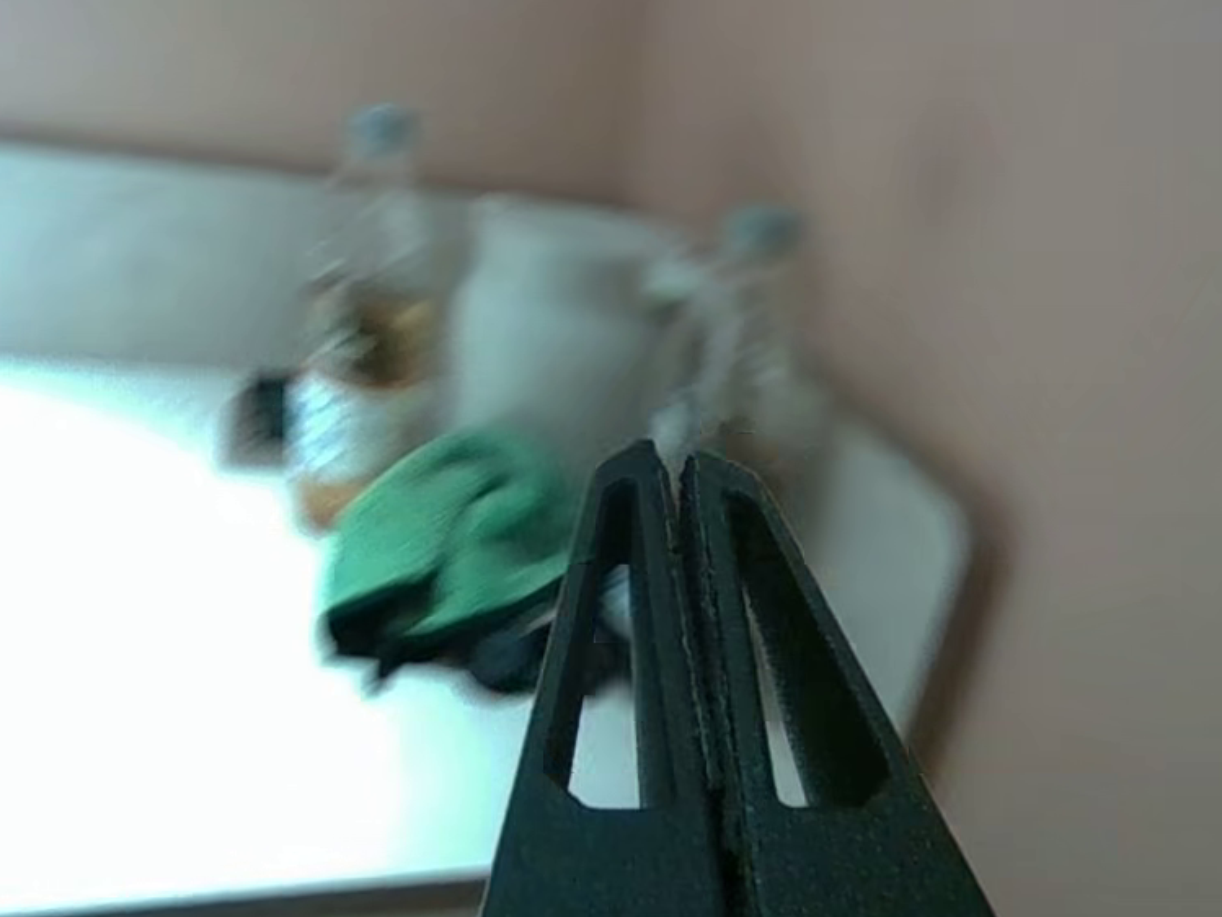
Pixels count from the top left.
Estimate the green fleece cloth at pixel (454, 536)'s real width, not how big it looks in the image. Measure in centimeters. Digits only.
13.7
